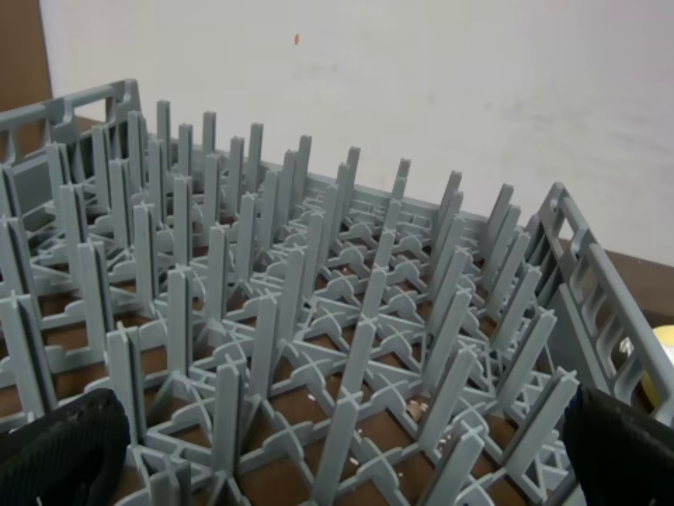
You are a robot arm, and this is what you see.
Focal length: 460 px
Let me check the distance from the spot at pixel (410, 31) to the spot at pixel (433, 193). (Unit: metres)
0.197
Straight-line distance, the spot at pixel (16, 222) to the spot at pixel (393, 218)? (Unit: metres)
0.304
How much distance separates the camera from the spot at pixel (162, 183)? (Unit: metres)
0.481
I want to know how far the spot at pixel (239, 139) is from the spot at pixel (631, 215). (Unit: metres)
0.482
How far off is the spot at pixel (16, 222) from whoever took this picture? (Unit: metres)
0.259
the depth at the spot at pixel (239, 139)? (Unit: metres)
0.476
